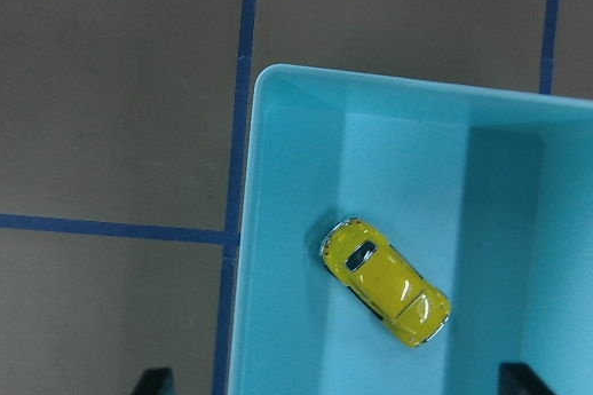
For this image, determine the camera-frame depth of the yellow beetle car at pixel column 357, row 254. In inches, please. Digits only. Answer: 14.8
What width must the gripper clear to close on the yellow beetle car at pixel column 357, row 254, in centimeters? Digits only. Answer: 4.3
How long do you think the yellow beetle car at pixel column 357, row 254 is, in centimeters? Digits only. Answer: 10.8
